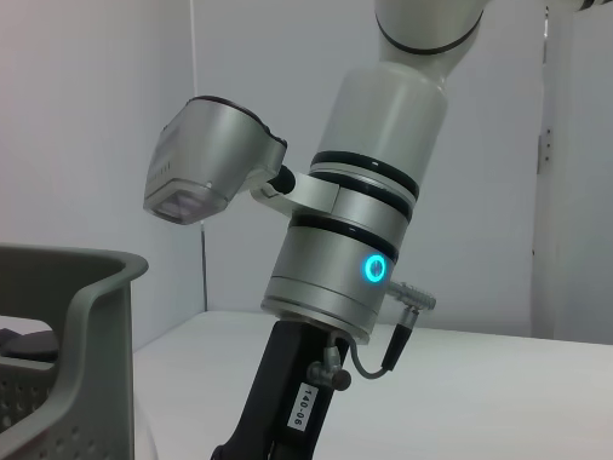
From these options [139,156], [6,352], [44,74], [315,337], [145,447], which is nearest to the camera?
[315,337]

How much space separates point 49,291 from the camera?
0.359 meters

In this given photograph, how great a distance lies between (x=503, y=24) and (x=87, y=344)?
0.654m

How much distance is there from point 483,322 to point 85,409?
0.637 m

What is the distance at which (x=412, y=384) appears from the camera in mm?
666

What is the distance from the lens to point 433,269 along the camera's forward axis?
2.799 ft

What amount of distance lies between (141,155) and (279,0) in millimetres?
242

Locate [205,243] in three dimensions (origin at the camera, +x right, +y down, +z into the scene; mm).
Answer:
(-126, 17, 917)

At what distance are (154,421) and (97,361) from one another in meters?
0.332

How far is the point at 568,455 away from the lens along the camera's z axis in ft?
1.749

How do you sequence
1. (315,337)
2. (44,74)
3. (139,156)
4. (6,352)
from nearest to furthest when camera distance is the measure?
(315,337) → (6,352) → (44,74) → (139,156)

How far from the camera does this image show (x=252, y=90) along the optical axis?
2.871 feet

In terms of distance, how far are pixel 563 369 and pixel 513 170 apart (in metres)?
0.229

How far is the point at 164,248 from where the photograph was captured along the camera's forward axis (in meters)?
0.832

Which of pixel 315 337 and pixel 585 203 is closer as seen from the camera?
pixel 315 337

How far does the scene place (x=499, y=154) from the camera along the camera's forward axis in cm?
81.9

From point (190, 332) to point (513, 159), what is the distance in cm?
40.3

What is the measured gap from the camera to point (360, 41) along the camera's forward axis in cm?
83.6

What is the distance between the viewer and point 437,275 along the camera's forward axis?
853 millimetres

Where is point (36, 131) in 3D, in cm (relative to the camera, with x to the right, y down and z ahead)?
(-22.9, -8.4, 62.6)

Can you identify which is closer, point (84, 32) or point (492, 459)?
point (492, 459)

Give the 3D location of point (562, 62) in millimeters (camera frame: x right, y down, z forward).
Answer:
(264, -173, 791)

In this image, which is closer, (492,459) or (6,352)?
(6,352)
